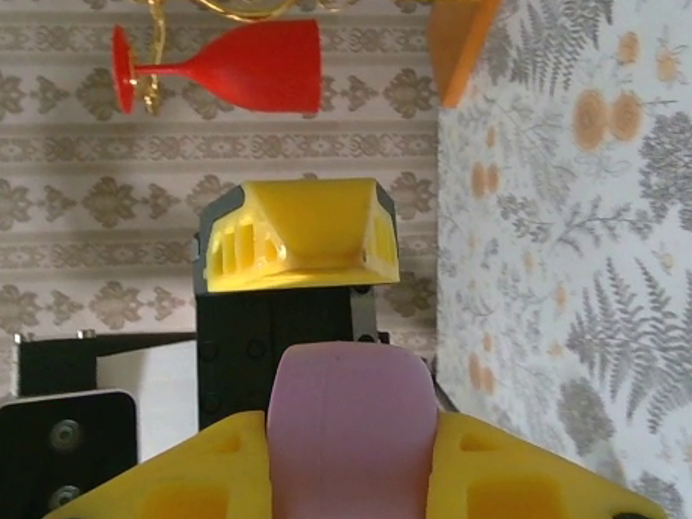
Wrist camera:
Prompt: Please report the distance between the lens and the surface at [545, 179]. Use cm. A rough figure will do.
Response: 45 cm

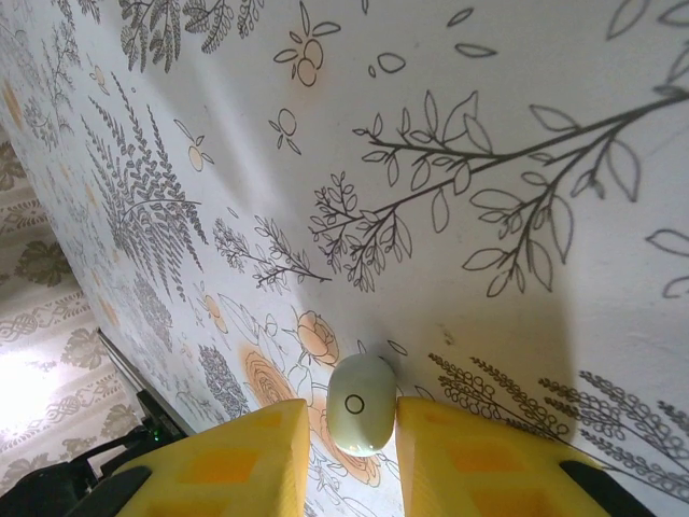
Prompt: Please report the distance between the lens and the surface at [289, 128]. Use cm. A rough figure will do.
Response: 9 cm

